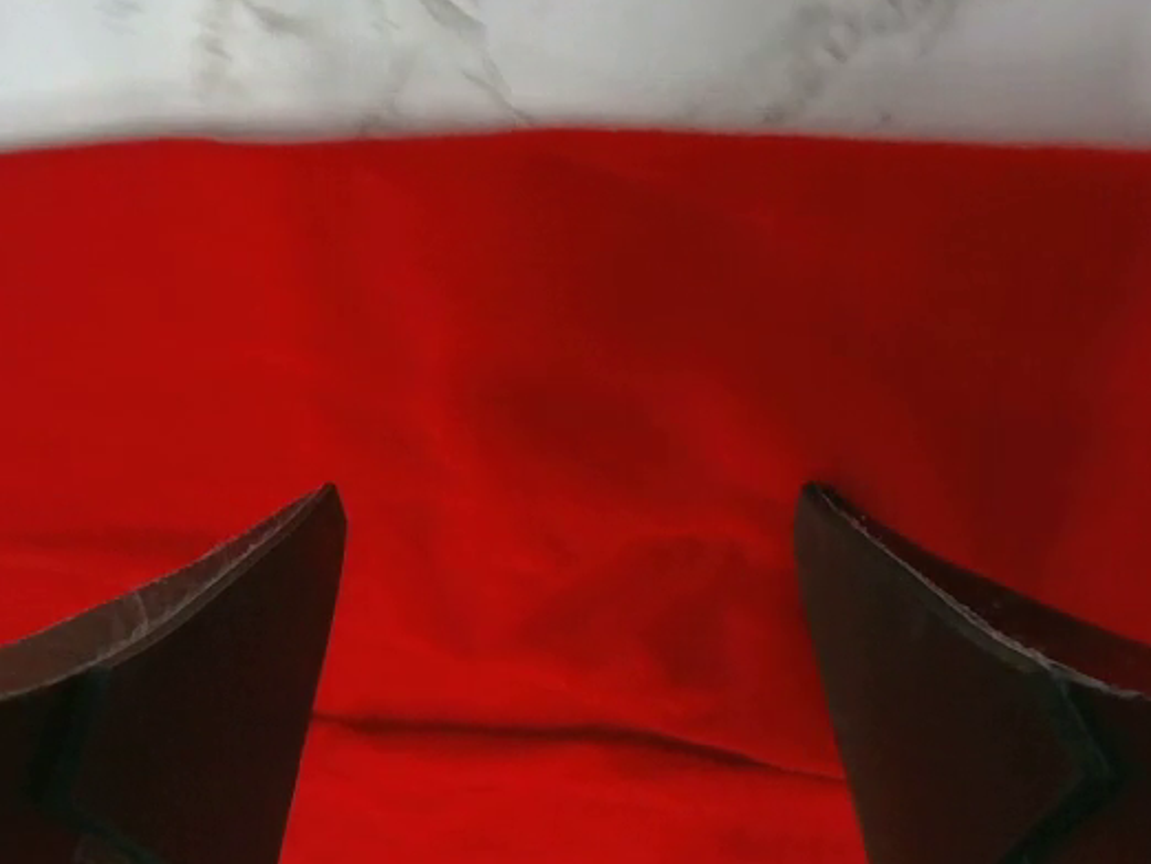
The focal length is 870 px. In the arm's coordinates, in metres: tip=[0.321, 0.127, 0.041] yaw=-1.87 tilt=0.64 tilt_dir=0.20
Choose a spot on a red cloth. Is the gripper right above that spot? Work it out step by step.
Red cloth: pixel (569, 360)
Spot straight below the gripper: (602, 472)
Offset right in the image ≈ -0.006 m
Offset up in the image ≈ 0.022 m
Image right, in the arm's axes = (cos(yaw), sin(yaw)) = (cos(-1.87), sin(-1.87)) = (-0.295, -0.956)
Image up, in the arm's axes = (-sin(yaw), cos(yaw)) = (0.956, -0.295)
Move = offset right · image right + offset up · image up = -0.006 · (-0.295, -0.956) + 0.022 · (0.956, -0.295) = (0.023, -0.001) m
New position = tip + move = (0.321, 0.127) + (0.023, -0.001) = (0.344, 0.126) m
Length of the move = √(0.023² + (-0.001)²) = 0.023 m
Lined up (within 0.02 m)? 0.023 ≥ 0.02, so no
